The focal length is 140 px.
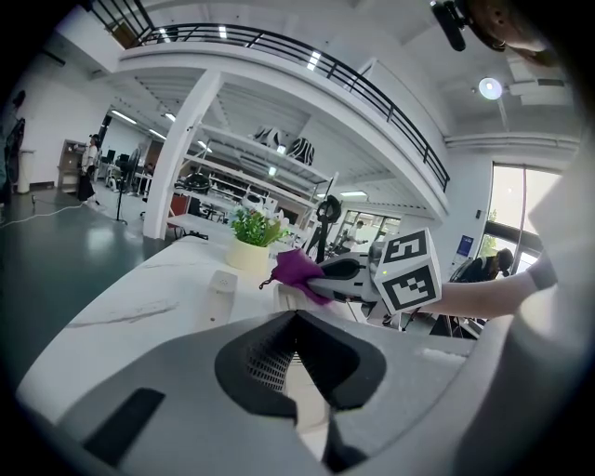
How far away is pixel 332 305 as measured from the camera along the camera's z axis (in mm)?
247

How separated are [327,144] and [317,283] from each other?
10.074ft

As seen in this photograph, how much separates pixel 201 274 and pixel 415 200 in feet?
13.931

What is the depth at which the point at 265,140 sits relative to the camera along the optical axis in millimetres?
1514

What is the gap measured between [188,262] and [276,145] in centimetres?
184.8

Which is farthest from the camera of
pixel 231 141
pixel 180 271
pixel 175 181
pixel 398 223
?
pixel 398 223

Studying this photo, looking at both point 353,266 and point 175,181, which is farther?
point 175,181

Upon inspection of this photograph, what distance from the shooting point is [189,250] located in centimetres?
35.2

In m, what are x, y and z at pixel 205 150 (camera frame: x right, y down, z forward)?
(-1.365, -1.372, 1.729)

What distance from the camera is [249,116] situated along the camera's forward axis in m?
2.341

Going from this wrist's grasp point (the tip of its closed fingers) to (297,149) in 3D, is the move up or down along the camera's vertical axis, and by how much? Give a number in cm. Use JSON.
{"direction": "up", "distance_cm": 119.3}

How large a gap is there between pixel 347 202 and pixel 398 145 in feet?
10.657

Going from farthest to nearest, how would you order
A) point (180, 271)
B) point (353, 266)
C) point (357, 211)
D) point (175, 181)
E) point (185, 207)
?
point (357, 211), point (185, 207), point (175, 181), point (180, 271), point (353, 266)

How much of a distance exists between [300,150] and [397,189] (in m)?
2.696

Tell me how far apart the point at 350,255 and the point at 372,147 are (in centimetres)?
226.7

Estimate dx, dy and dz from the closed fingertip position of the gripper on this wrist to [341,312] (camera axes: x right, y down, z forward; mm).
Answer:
(79, 84, 126)

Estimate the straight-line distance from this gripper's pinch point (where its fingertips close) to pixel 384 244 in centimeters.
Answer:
15.3

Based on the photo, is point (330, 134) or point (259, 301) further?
point (330, 134)

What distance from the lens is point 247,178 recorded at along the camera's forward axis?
155.6 centimetres

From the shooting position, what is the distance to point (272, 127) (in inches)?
60.79

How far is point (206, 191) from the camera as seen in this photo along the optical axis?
168.2 cm

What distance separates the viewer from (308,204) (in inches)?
72.40

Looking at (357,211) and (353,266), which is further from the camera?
(357,211)

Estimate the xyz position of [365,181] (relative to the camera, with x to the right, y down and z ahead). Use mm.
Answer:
(1711, -1391, 3035)

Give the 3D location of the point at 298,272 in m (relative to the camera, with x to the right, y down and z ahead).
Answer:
(0.007, 0.058, 0.237)

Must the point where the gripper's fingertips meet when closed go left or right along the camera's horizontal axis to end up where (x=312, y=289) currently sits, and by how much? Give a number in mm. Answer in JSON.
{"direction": "right", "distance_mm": 23}

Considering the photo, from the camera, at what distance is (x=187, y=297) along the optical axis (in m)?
0.203
